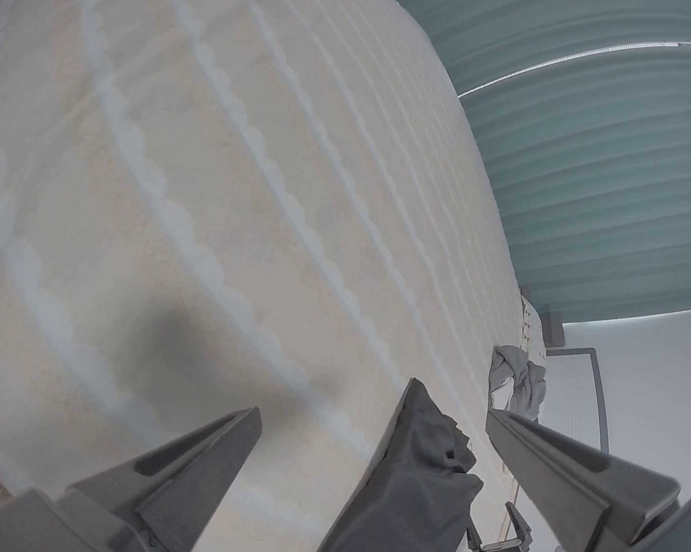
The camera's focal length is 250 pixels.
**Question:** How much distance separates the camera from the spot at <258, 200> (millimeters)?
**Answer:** 157mm

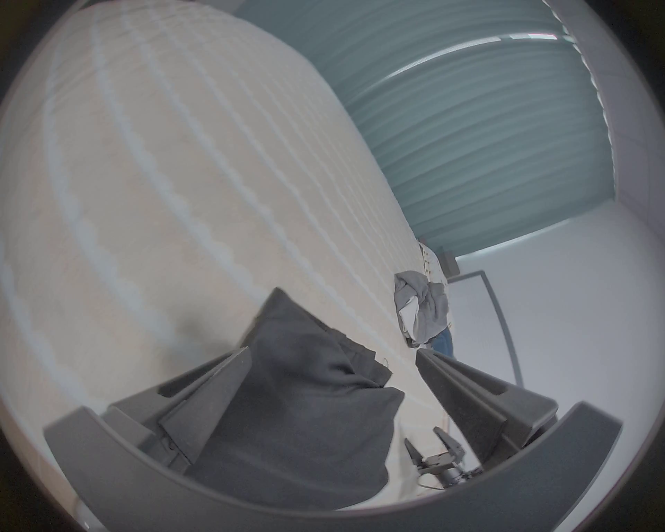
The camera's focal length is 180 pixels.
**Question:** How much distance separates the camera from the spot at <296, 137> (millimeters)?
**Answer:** 314mm

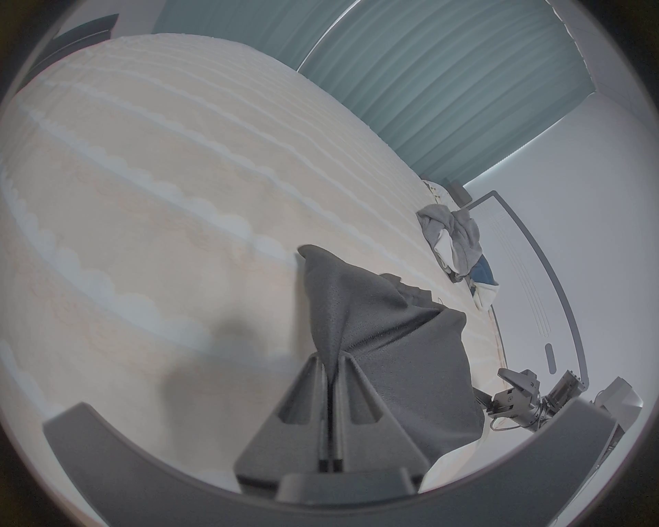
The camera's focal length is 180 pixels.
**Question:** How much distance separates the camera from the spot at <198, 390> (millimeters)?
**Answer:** 64mm

